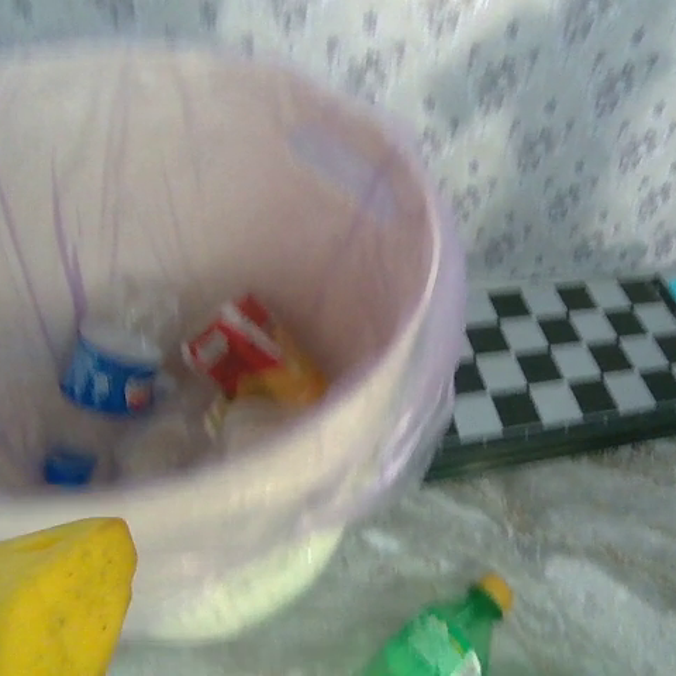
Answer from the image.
Q: Which edge of the photo, right or left, is the blue-label bottle @ (x=110, y=372) farther from?
A: right
Q: Would the blue-label bottle @ (x=110, y=372) survive a crop that discards everything to the right of the gripper?
A: yes
